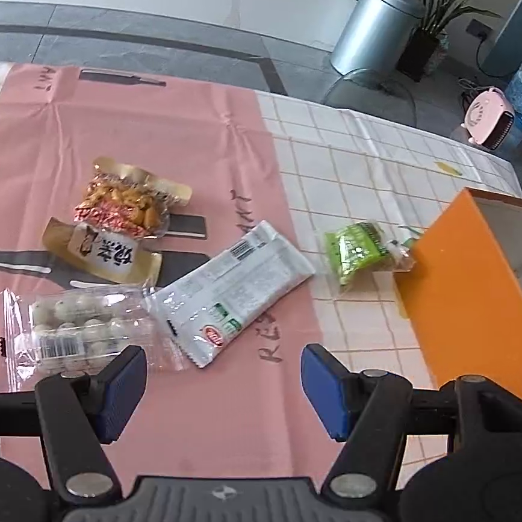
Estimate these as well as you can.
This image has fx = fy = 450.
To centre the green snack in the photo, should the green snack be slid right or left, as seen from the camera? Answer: left
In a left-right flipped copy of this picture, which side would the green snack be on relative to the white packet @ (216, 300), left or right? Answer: left
